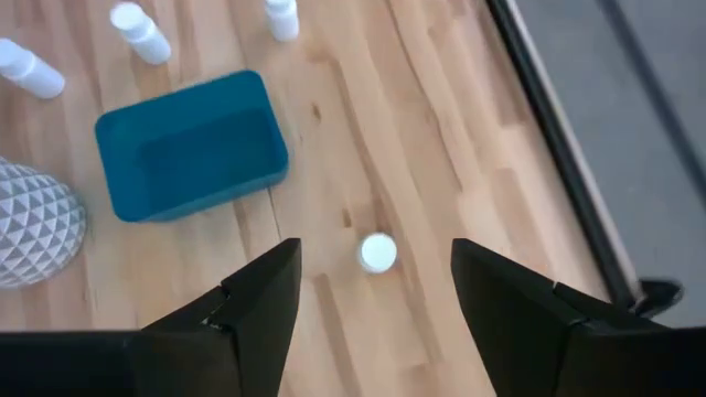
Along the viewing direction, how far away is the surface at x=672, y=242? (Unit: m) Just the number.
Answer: 1.37
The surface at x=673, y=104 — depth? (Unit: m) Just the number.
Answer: 1.49
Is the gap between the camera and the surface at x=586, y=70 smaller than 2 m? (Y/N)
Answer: Y
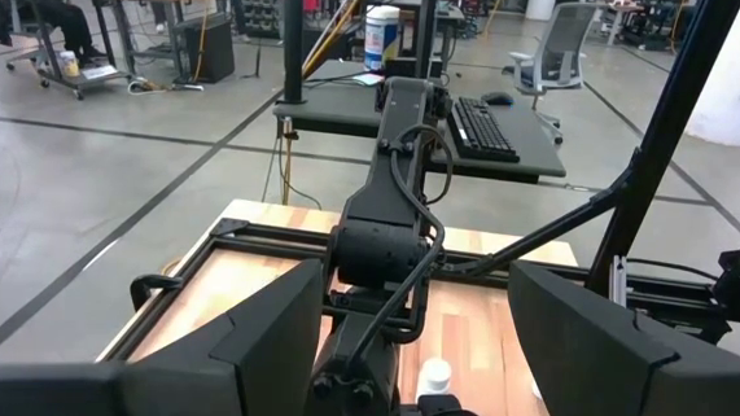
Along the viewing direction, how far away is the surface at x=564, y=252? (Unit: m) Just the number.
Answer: 0.87
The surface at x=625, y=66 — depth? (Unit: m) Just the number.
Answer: 5.33
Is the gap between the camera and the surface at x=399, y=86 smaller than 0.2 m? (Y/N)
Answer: N
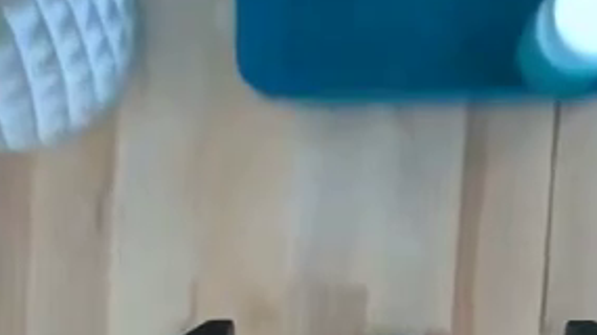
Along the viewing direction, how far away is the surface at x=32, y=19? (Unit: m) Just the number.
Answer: 0.26
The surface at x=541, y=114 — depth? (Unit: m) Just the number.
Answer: 0.34
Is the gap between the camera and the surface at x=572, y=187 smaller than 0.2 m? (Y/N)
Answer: N
